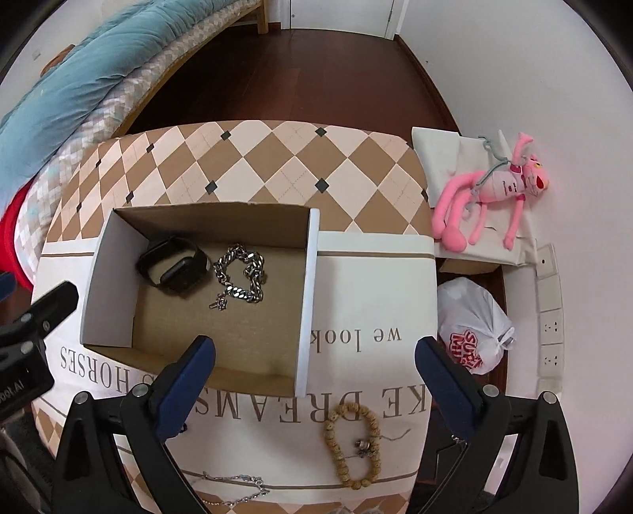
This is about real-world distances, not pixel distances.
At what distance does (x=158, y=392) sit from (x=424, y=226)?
0.853 feet

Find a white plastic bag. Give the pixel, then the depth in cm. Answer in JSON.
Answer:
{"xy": [475, 324], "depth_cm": 50.1}

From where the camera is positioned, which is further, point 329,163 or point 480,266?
point 480,266

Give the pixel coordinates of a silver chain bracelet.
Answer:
[241,277]

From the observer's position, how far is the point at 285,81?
0.976m

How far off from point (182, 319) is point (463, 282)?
2.210ft

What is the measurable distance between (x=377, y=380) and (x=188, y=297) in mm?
186

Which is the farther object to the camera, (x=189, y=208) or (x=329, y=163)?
(x=329, y=163)

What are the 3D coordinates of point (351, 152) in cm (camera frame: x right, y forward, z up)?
(4.4, 26.3, 13.8)

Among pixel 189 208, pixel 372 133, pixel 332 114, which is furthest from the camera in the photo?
pixel 332 114

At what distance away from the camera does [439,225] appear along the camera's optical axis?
0.500 metres

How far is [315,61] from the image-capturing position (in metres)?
1.064

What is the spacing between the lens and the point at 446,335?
1.749 ft

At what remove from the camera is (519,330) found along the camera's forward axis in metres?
0.517

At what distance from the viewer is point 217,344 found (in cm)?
19.5

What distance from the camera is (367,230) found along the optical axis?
234mm

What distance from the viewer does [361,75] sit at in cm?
103.7

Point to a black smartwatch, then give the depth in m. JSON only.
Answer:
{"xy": [174, 269], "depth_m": 0.177}

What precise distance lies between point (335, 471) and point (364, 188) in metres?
0.287

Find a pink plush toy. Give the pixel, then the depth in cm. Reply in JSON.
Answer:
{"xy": [495, 198], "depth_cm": 52.1}

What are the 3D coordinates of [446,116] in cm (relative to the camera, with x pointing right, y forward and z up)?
(64.9, 89.4, 75.0)

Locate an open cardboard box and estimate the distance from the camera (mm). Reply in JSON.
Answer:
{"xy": [309, 301], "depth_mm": 139}

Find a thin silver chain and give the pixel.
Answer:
(237, 490)
